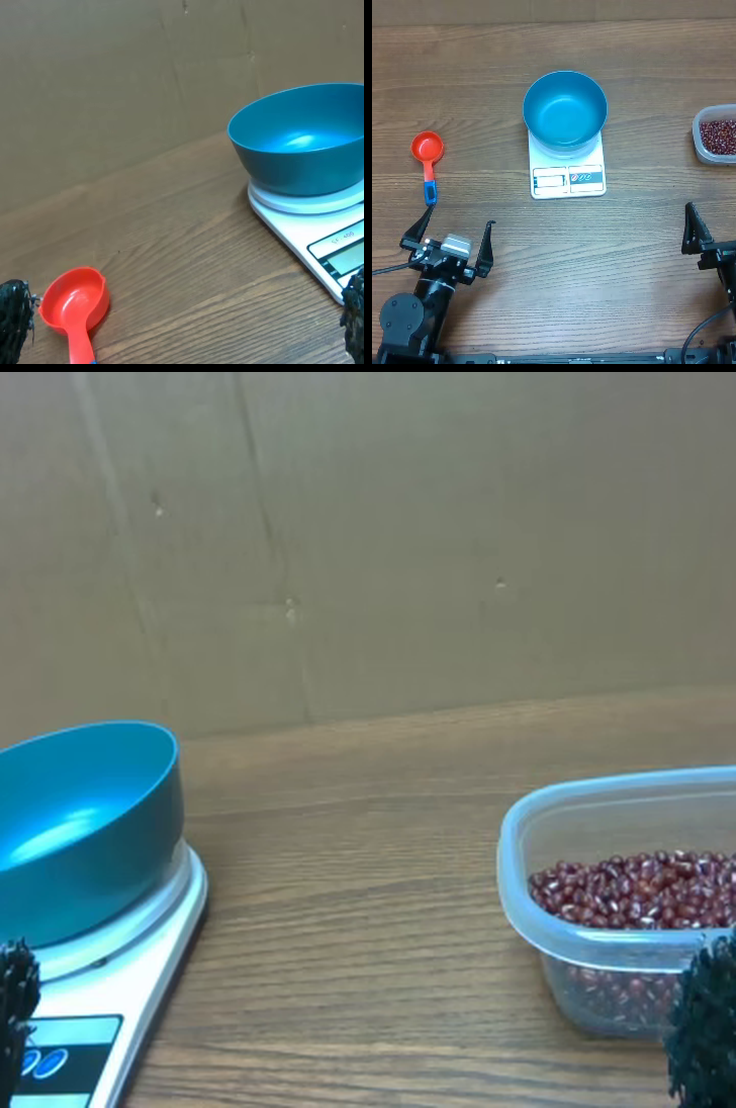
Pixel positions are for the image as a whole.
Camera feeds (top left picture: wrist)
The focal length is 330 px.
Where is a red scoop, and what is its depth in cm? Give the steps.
Location: (74, 302)
Opposite edges: (40, 305), (102, 320)
Size in pixels = sqrt((102 - 40)^2 + (320 - 305)^2) = 64 px
Real size: about 6.3 cm
Distance = focal length * real size / size in pixels = 330 * 6.3 / 64 = 32.5 cm
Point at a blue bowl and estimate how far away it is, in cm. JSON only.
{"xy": [312, 135], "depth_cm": 41.7}
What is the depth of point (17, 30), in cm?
48.7
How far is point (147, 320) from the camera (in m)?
0.304
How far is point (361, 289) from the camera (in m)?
0.090
